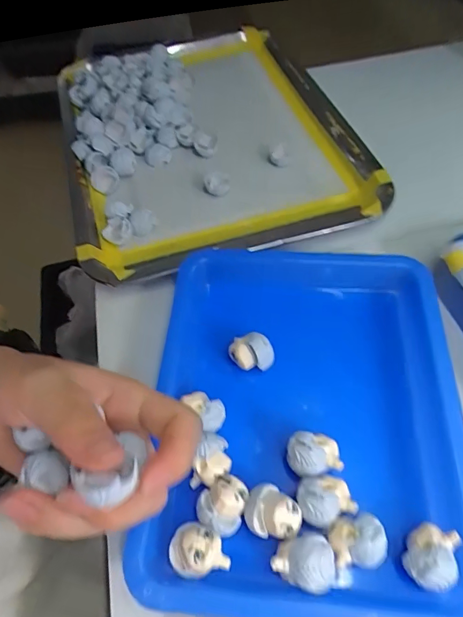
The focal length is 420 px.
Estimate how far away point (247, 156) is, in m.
0.39
